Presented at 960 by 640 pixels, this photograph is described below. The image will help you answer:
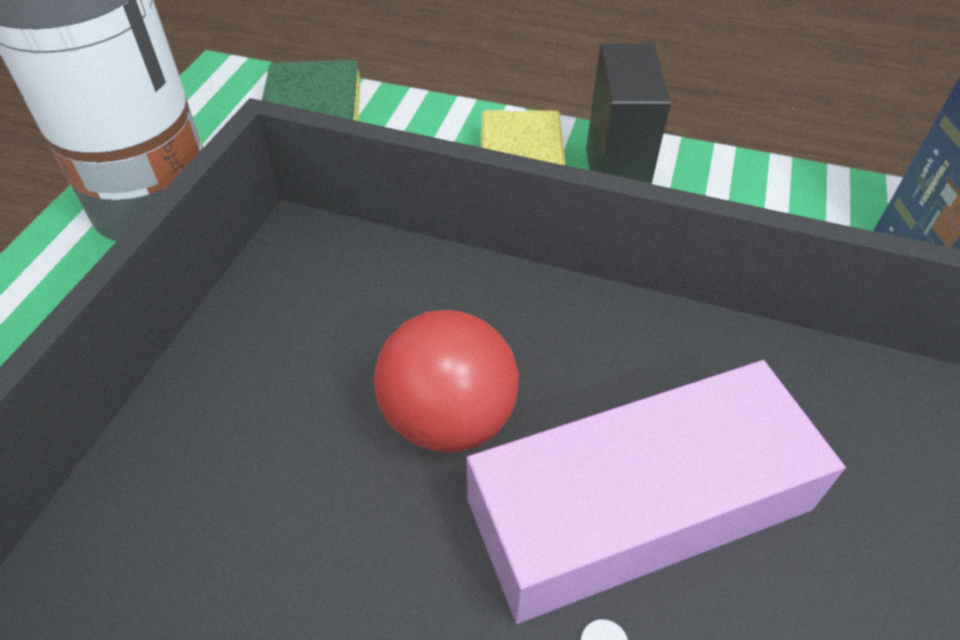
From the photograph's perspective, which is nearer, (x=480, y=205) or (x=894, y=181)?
(x=480, y=205)

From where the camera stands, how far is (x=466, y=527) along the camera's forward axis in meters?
0.374

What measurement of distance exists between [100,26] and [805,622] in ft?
1.519

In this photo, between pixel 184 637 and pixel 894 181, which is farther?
pixel 894 181

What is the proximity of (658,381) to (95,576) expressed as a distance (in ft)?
1.014

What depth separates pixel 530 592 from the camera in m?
0.317

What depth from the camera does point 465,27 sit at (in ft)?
7.006

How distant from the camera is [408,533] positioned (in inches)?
14.66

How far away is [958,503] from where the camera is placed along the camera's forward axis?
15.10 inches

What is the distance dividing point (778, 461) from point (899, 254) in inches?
5.54

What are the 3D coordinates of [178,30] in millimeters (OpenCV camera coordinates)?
(-855, -821, 2120)

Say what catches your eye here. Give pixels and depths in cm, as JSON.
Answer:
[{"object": "box", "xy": [627, 112], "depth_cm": 46.7}]

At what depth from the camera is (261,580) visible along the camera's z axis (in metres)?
0.357

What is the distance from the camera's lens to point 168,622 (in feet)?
1.130

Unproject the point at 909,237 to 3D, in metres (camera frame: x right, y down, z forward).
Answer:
(0.274, -0.053, 0.476)

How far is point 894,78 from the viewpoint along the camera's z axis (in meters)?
1.977

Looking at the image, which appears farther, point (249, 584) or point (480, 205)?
point (480, 205)

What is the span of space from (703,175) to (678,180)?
2.0cm
